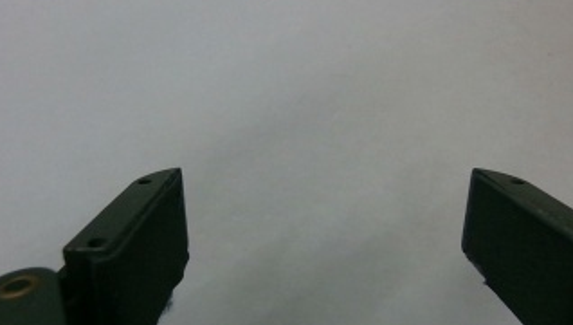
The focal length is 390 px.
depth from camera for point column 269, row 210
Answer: 5.7 inches
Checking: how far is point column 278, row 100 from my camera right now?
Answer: 6.6 inches
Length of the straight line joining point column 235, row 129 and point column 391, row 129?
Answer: 2.5 inches
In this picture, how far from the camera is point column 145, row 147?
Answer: 6.4 inches
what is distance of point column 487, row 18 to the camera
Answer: 6.9 inches
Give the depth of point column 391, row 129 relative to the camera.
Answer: 6.1 inches
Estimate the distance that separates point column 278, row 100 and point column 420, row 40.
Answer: 2.8 inches
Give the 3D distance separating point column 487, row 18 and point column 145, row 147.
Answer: 6.4 inches
